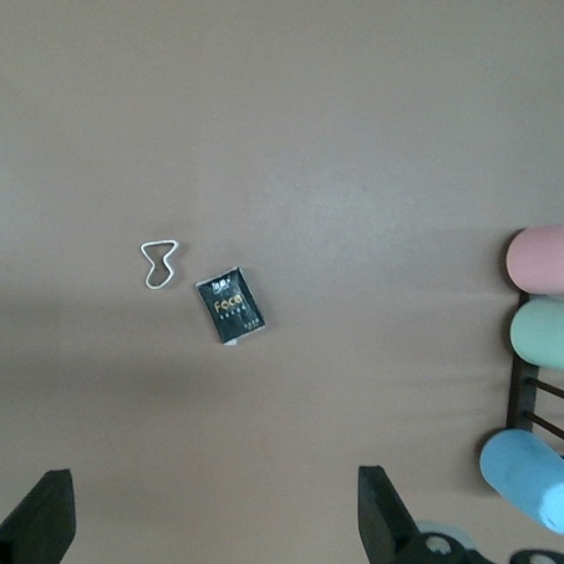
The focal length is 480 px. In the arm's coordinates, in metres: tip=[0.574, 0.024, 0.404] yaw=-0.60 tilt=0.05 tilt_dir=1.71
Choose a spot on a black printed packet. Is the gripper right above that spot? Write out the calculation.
Black printed packet: at (235, 314)
Going straight down, the gripper lands at: (247, 328)
Error right in the picture ≈ -0.012 m
Error up in the picture ≈ 0.016 m
Picture right, in the arm's axes = (cos(yaw), sin(yaw)) = (cos(-0.60), sin(-0.60)) = (0.825, -0.565)
Picture up, in the arm's axes = (-sin(yaw), cos(yaw)) = (0.565, 0.825)
Move = error right × picture right + error up × picture up = -0.012 × (0.825, -0.565) + 0.016 × (0.565, 0.825) = (-0.001, 0.020) m
Target = tip + move = (0.574, 0.024) + (-0.001, 0.020) = (0.573, 0.044) m
Length of the move = √((-0.001)² + 0.020²) = 0.02002 m
Lined up (within 0.02 m)? 0.02002 ≥ 0.02, so no
